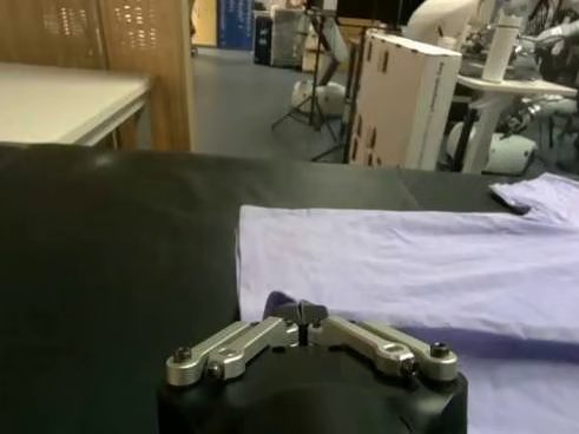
Q: Is the camera closer to the spot at pixel 224,287 than to the spot at pixel 210,94? Answer in JSON.
A: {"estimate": true}
Q: Is the camera closer to the spot at pixel 557,372 than to the spot at pixel 258,175? Answer in JSON.
A: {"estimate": true}
Q: Is the camera closer to the spot at pixel 111,30 than to the spot at pixel 458,247? Answer in JSON.
A: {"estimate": false}
Q: If I drew a straight line from the spot at pixel 258,175 to the spot at pixel 224,287, how long would it be in m? Answer in JSON.
A: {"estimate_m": 0.217}
Q: Give me the depth of the spot at pixel 117,251. Measure in m. Answer in JSON.
A: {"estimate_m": 0.341}
Q: Now find how far the spot at pixel 210,94 is from the spot at pixel 557,372. Measure in m. Answer in JSON.
A: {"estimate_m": 4.297}
Q: Q: distance between the spot at pixel 117,251 and the spot at pixel 111,30 in m? Answer in JSON.
A: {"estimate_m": 1.062}
